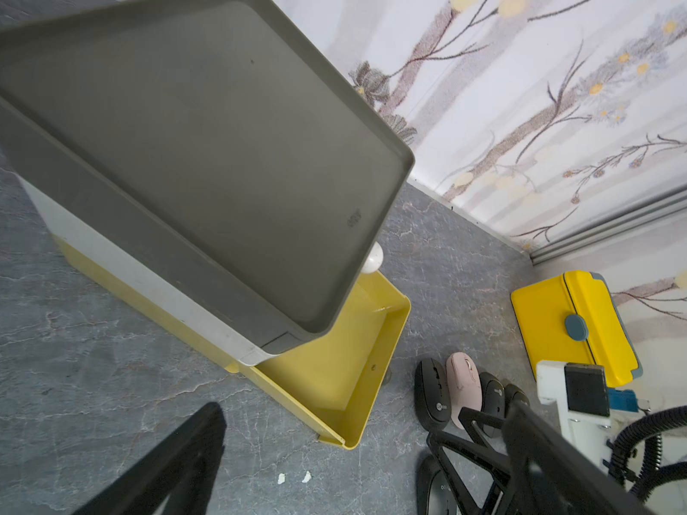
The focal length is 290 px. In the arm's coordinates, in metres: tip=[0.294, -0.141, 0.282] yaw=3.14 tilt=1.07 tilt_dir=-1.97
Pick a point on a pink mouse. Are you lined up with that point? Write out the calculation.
Pink mouse: pixel (462, 372)
Spot straight below the gripper: (285, 416)
Offset right in the image ≈ 0.367 m
Offset up in the image ≈ 0.056 m
Image right, in the arm's axes = (cos(yaw), sin(yaw)) = (cos(3.14), sin(3.14)) = (-1.000, 0.002)
Image up, in the arm's axes = (-sin(yaw), cos(yaw)) = (-0.002, -1.000)
Move = offset right × image right + offset up × image up = 0.367 × (-1.000, 0.002) + 0.056 × (-0.002, -1.000) = (-0.367, -0.055) m
New position = tip + move = (0.294, -0.141) + (-0.367, -0.055) = (-0.073, -0.196) m
Length of the move = √((-0.367)² + (-0.055)²) = 0.371 m
Lined up (within 0.02 m)? 0.371 ≥ 0.02, so no
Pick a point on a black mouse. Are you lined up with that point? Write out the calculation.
Black mouse: pixel (433, 406)
Spot straight below the gripper: (285, 416)
Offset right in the image ≈ 0.293 m
Offset up in the image ≈ 0.008 m
Image right, in the arm's axes = (cos(yaw), sin(yaw)) = (cos(3.14), sin(3.14)) = (-1.000, 0.002)
Image up, in the arm's axes = (-sin(yaw), cos(yaw)) = (-0.002, -1.000)
Move = offset right × image right + offset up × image up = 0.293 × (-1.000, 0.002) + 0.008 × (-0.002, -1.000) = (-0.293, -0.007) m
New position = tip + move = (0.294, -0.141) + (-0.293, -0.007) = (0.001, -0.148) m
Length of the move = √((-0.293)² + (-0.007)²) = 0.293 m
Lined up (within 0.02 m)? 0.293 ≥ 0.02, so no
